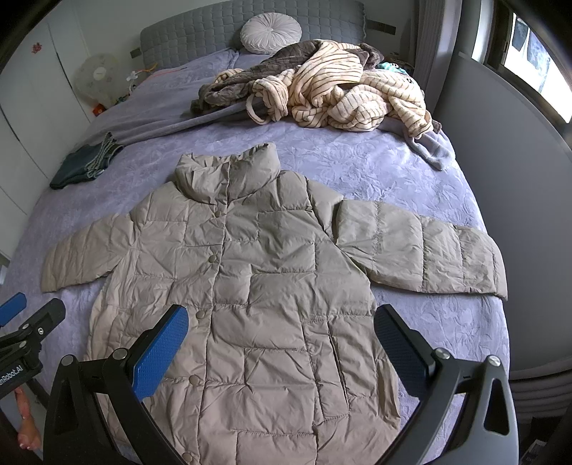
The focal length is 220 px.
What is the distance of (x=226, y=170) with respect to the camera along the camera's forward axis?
0.427 m

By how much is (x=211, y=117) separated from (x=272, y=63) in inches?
9.92

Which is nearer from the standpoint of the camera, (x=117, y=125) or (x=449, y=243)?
(x=449, y=243)

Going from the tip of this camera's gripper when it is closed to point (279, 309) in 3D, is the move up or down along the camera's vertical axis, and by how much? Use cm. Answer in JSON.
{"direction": "down", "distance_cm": 5.7}

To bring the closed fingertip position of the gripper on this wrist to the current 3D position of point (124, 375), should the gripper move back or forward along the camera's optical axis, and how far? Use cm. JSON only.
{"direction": "back", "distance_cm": 7.7}

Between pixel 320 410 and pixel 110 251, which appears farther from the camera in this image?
pixel 110 251

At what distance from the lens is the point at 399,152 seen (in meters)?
0.495

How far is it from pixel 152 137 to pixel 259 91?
0.423m

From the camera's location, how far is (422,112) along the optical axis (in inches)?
17.95

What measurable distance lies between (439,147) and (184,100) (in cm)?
96.8

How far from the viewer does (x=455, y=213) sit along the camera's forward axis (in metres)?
0.385

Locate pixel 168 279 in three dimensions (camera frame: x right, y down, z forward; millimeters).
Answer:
(-200, 64, 353)

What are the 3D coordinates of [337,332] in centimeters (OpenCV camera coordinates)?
(7.9, 12.4, 28.5)

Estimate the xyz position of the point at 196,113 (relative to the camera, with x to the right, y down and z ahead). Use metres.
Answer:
(-0.285, -0.439, 0.613)

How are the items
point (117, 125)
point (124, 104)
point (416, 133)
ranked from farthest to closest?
point (124, 104) → point (117, 125) → point (416, 133)

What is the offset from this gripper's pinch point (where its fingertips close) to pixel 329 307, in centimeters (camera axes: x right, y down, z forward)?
(6.8, 5.5, 17.2)

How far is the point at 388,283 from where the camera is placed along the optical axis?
0.324 metres

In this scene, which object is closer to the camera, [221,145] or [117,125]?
[221,145]

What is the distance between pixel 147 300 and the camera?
324mm

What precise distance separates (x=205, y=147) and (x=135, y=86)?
1.645m

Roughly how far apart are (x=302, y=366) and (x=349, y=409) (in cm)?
9.3

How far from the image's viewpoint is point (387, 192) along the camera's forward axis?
1.414ft

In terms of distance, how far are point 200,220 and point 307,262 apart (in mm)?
227

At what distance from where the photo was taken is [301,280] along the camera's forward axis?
0.321m

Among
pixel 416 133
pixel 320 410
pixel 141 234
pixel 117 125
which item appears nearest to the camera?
pixel 320 410

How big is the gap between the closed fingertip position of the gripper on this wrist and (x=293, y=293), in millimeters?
184

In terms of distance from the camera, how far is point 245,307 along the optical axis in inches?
12.16
